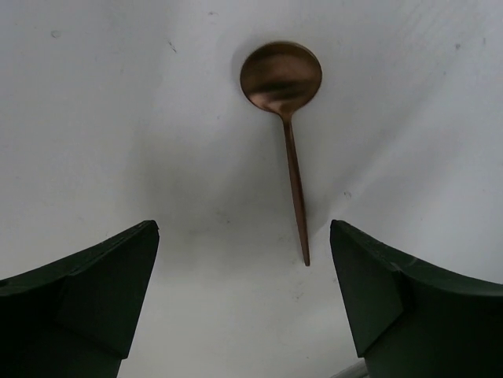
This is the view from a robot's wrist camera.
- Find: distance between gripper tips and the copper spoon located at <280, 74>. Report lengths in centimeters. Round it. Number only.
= 7
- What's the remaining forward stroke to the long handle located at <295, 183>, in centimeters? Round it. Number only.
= 1
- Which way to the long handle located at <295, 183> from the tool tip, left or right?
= right
